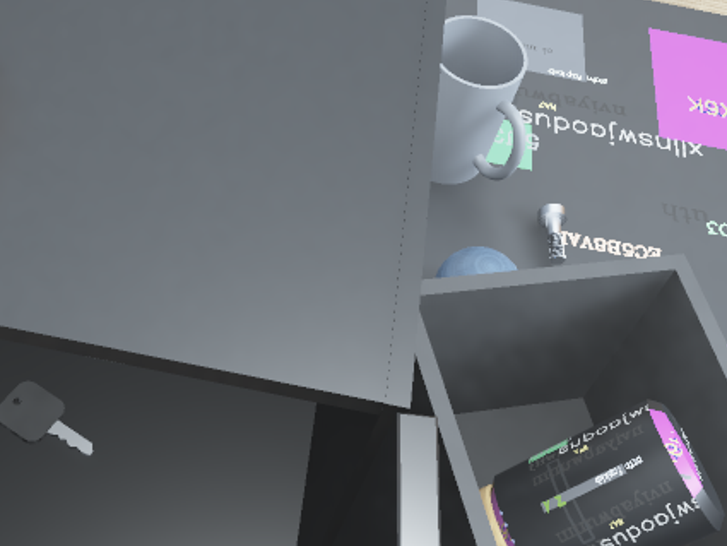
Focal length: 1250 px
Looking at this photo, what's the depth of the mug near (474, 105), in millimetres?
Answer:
964mm
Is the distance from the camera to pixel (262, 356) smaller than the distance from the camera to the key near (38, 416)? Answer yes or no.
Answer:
Yes
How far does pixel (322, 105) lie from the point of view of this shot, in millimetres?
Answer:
488mm
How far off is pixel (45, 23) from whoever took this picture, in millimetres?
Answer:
483mm
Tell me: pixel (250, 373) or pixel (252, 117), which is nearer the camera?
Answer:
Pixel (250, 373)
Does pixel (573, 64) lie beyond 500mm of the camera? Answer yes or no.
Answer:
Yes
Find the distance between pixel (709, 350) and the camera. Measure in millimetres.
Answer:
782mm
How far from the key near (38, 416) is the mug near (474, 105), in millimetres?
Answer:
477mm
